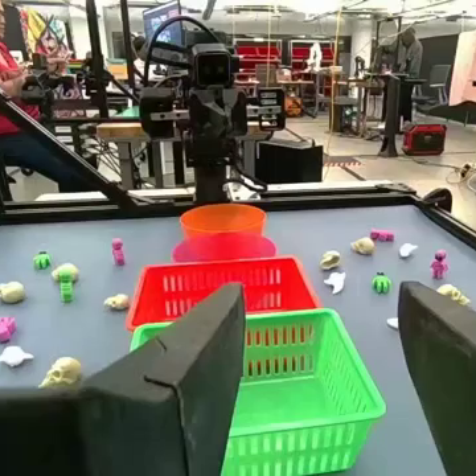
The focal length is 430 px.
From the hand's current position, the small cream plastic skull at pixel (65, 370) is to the left.
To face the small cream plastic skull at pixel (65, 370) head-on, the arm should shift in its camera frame down.
